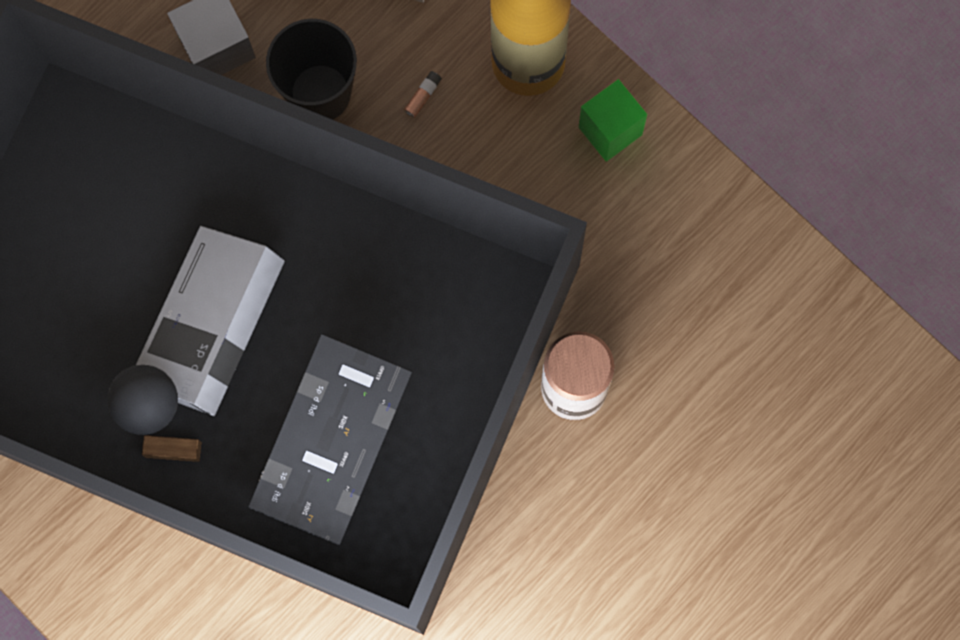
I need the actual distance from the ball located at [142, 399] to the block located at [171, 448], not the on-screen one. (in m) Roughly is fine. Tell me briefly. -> About 0.1 metres, straight-line.
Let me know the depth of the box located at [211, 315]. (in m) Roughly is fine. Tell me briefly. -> The box located at [211, 315] sits about 1.8 metres away.
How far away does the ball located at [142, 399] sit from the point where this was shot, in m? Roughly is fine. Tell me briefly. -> It's about 1.8 metres away.
